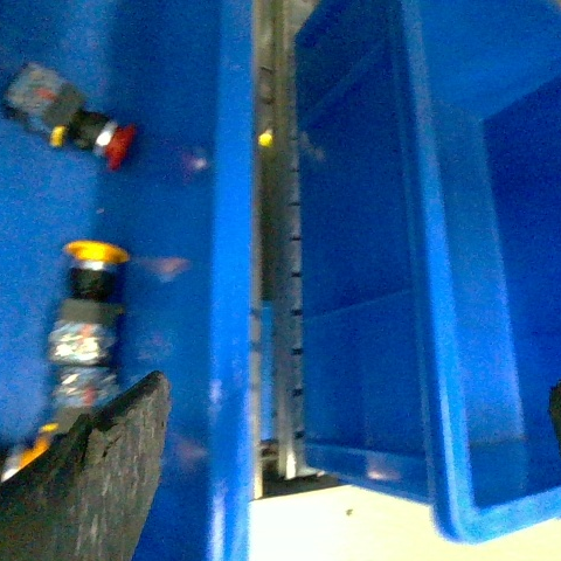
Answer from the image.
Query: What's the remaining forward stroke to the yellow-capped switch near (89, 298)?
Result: approx. 0.162 m
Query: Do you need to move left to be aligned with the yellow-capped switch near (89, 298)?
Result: yes
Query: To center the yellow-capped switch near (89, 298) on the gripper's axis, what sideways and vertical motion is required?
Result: 0.143 m to the left and 0.077 m down
